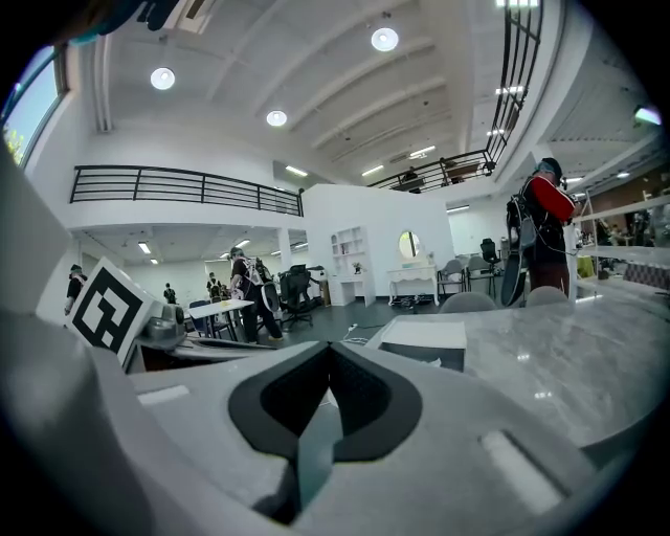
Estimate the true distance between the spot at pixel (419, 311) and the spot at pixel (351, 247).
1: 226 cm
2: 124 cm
1
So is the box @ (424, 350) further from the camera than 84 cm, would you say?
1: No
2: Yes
1
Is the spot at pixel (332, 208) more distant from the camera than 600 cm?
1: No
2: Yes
1
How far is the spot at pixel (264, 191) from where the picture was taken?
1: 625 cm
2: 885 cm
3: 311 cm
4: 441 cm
4
